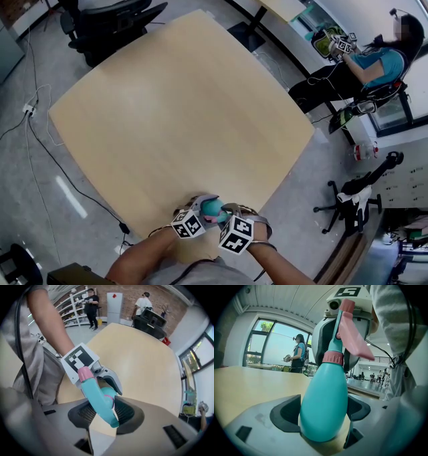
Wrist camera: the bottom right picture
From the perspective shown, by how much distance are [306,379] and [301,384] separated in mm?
151

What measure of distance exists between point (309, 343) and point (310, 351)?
40.9 cm

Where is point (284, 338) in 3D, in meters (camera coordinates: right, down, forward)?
(-1.546, -1.350, 1.605)

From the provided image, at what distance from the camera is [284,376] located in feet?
1.361

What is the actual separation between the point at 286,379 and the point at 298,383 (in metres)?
0.134

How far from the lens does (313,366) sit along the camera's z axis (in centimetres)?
280.6

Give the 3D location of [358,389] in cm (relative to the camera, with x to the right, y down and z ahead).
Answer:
(166.4, 86.9, 186.8)

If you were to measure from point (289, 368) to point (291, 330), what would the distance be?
172.1 centimetres

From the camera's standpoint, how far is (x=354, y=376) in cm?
560.5

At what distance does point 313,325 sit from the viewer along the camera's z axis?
183.3cm

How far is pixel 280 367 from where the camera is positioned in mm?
1749

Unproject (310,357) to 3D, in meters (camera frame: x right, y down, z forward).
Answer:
(-0.557, -0.637, 2.461)

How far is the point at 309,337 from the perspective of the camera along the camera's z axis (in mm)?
2231

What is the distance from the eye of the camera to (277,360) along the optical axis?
5.286ft

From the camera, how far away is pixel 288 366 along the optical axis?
189.3 cm

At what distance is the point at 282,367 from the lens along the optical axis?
1781 mm
